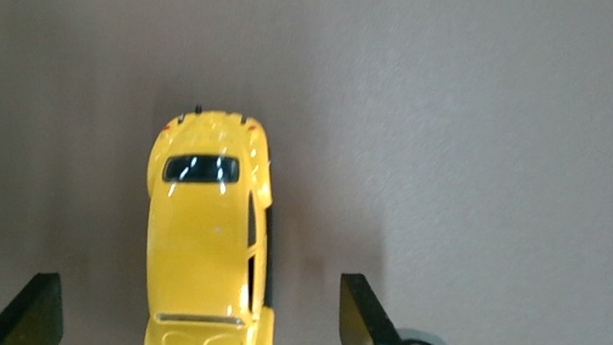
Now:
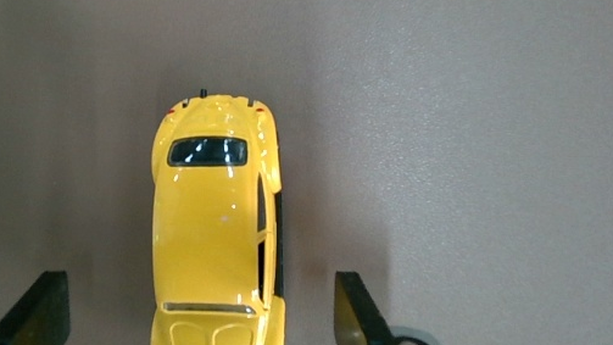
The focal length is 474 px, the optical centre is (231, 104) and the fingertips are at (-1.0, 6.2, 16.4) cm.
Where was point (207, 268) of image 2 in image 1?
[199, 281]
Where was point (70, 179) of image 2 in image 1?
[68, 187]
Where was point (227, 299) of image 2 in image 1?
[217, 310]
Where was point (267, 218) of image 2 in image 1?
[257, 233]
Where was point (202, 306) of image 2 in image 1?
[194, 317]
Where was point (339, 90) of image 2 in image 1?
[333, 101]
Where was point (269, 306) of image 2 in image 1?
[259, 317]
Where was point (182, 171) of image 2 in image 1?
[176, 187]
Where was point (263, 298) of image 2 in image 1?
[253, 309]
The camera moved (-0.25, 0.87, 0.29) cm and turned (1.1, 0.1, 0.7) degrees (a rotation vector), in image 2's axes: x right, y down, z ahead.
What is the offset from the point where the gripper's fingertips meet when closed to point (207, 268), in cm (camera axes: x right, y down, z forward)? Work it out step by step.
Same point in image 1: (199, 281)
Lens distortion: small
With the camera's turn undone = (199, 281) rotated by (-1.1, -0.1, -0.7) degrees = (200, 292)
Parallax in y = 292 - 268 = 24 px
Pixels from centre = 292 - 104 = 188 px
Depth = (focal length * move down - pixels from centre * move ahead) / parallax = (474 * 0.87 - 188 * 0.29) / 24 = (412.38 - 54.52) / 24 = 357.86 / 24 = 14.9 cm
Right of the camera = (x - centre x) * depth / focal length = (207 - 231) * 14.9 / 474 = -0.8 cm
Down from the camera = (y - centre y) * depth / focal length = (268 - 104) * 14.9 / 474 = 5.2 cm
Offset = (right, down, depth) - fingertips = (-0.8, 5.2, 14.9) - (-1.0, 6.2, 16.4) = (0.2, -1.0, -1.5) cm
Is that point where the fingertips would close? maybe
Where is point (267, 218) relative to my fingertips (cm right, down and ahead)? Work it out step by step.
Same point in image 1: (257, 233)
Lens distortion: small
With the camera's turn undone = (257, 233) rotated by (-1.1, -0.1, -0.7) degrees = (258, 242)
Parallax in y = 242 - 218 = 24 px
Pixels from centre = 242 - 104 = 138 px
Depth = (focal length * move down - pixels from centre * move ahead) / parallax = (474 * 0.87 - 138 * 0.29) / 24 = (412.38 - 40.02) / 24 = 372.36 / 24 = 15.5 cm
Right of the camera = (x - centre x) * depth / focal length = (267 - 231) * 15.5 / 474 = 1.2 cm
Down from the camera = (y - centre y) * depth / focal length = (218 - 104) * 15.5 / 474 = 3.7 cm
Offset = (right, down, depth) - fingertips = (1.2, 3.7, 15.5) - (-1.0, 6.2, 16.4) = (2.2, -2.5, -0.9) cm
Is that point where the fingertips would close? no
